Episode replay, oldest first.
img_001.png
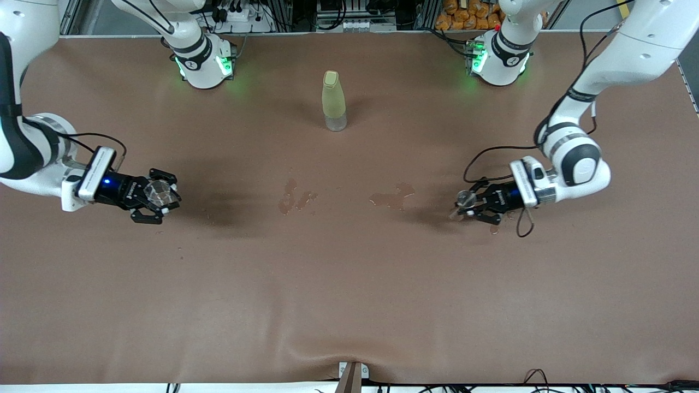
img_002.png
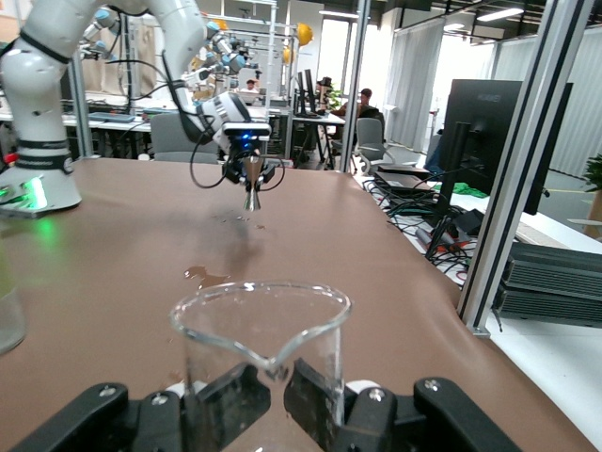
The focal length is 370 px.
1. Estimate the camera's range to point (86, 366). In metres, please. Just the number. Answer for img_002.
0.499
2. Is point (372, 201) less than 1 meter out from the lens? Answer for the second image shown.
No
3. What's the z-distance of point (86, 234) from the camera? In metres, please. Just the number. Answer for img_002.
0.877
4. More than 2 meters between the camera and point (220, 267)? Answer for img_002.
No
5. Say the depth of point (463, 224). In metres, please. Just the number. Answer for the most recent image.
1.099
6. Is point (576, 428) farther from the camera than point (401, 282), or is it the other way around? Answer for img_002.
point (401, 282)
